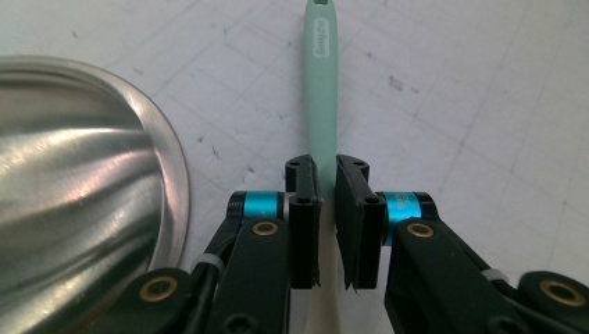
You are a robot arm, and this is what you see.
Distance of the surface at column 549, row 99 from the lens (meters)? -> 0.15 meters
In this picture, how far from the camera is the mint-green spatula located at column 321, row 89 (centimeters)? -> 13 centimeters
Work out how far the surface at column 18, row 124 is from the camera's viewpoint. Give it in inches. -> 4 inches
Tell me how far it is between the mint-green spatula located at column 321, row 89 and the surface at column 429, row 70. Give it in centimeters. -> 7 centimeters
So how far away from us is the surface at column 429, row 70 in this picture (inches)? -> 6 inches
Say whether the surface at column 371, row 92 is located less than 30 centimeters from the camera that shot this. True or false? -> true
